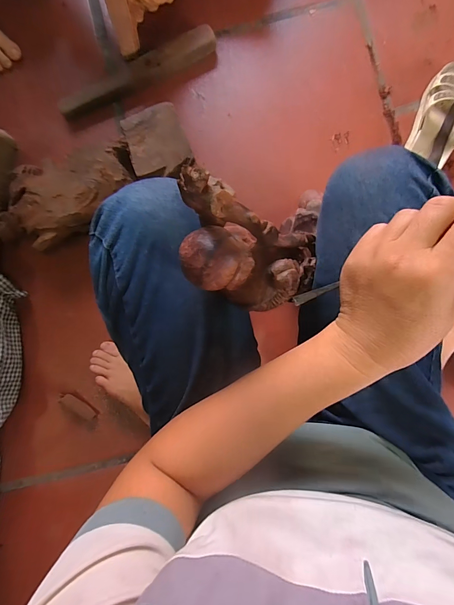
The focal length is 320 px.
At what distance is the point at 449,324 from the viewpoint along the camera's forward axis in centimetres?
20.6

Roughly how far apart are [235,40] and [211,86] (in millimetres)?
105

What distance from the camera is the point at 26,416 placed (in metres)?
0.606

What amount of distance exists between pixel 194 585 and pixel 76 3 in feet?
3.114

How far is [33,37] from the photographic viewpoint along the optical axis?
0.647 meters

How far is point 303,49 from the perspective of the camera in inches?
24.24

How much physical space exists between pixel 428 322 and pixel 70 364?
0.622 m

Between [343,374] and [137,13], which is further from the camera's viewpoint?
[137,13]

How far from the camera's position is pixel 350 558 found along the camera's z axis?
8.24 inches

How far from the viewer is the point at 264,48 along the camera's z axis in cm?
62.0

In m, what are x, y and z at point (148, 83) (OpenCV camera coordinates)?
(-0.154, -0.428, 0.621)

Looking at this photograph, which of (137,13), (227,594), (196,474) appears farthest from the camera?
(137,13)

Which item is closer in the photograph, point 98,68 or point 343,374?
point 343,374

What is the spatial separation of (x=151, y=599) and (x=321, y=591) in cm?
9.9

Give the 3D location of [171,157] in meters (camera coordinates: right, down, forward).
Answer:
(-0.092, -0.240, 0.528)

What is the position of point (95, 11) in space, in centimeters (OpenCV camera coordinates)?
(-26.8, -59.2, 64.7)

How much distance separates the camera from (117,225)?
0.281 metres

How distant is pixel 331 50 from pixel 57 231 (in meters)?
0.619

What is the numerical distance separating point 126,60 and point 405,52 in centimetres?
53.9

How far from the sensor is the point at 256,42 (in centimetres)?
62.3

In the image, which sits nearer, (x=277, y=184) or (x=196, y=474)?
(x=196, y=474)

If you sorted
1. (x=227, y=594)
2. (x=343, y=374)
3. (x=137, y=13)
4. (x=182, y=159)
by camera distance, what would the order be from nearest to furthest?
(x=227, y=594) < (x=343, y=374) < (x=182, y=159) < (x=137, y=13)

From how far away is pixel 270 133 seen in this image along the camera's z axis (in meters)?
0.615
